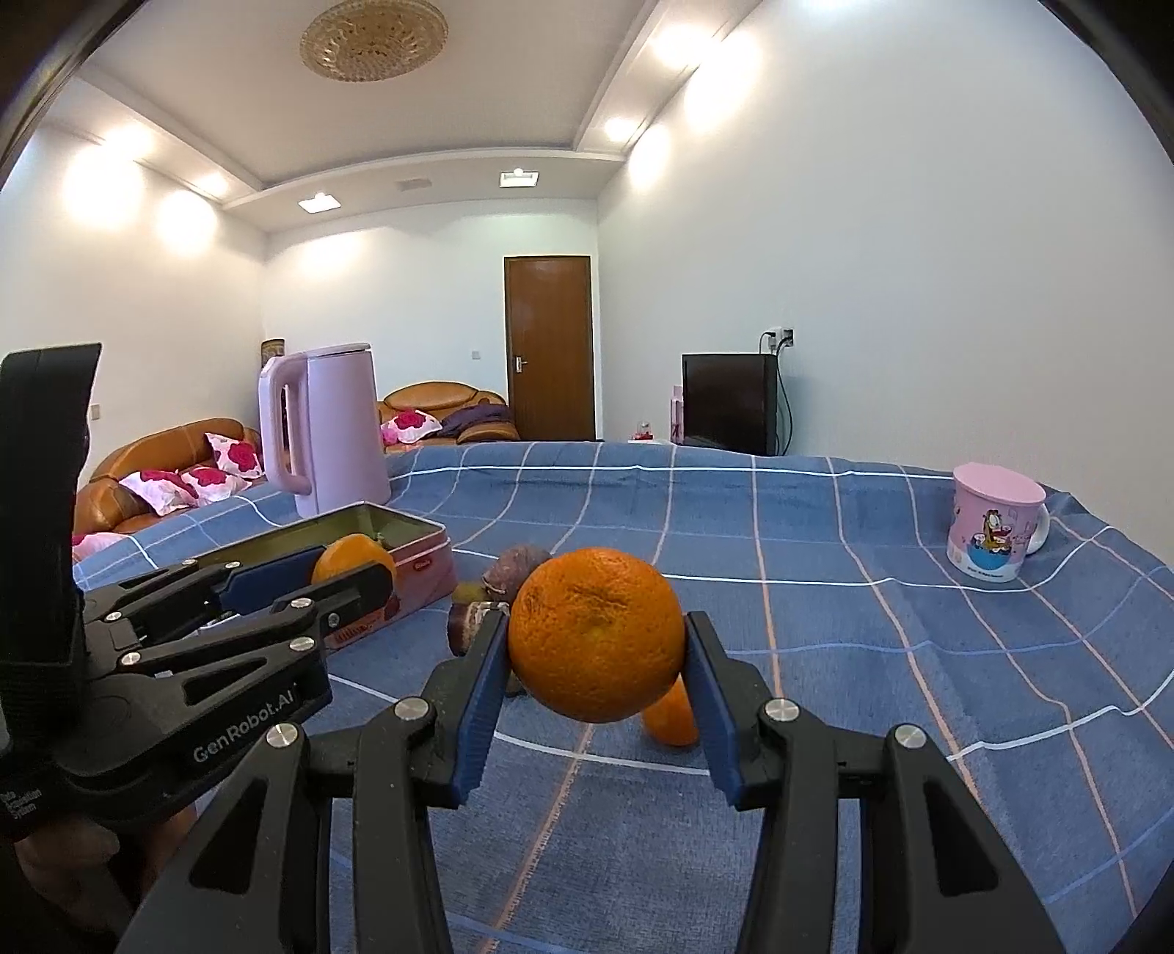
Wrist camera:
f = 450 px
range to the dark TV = 70.6 in
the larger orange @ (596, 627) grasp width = 1.7 in
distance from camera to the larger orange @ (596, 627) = 3.9 in
